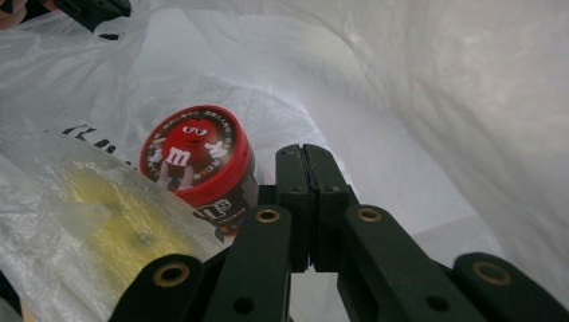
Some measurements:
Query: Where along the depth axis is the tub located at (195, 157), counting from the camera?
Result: It's about 16.3 centimeters away.
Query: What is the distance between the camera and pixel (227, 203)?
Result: Roughly 17.6 centimeters.
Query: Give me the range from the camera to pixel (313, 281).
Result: About 18.5 centimeters from the camera.
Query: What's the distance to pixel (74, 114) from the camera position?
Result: That's 34.0 centimeters.
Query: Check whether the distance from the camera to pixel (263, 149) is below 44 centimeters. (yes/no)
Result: Yes.
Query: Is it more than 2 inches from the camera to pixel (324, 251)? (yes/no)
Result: Yes.
